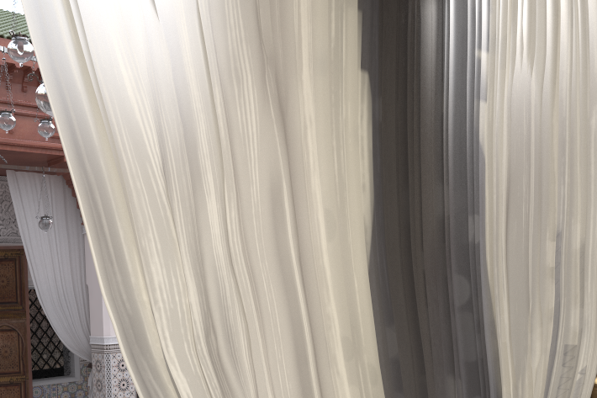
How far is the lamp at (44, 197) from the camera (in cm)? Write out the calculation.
Edges: (42, 173), (49, 229)
Physical size ≈ 31.7 cm
Size in pixels = √((49 - 42)² + (229 - 173)²) = 56 px
Focal length ≈ 750 px
Depth = focal length · physical size / size in pixels = 750 · 31.7 / 56 = 424.6 cm
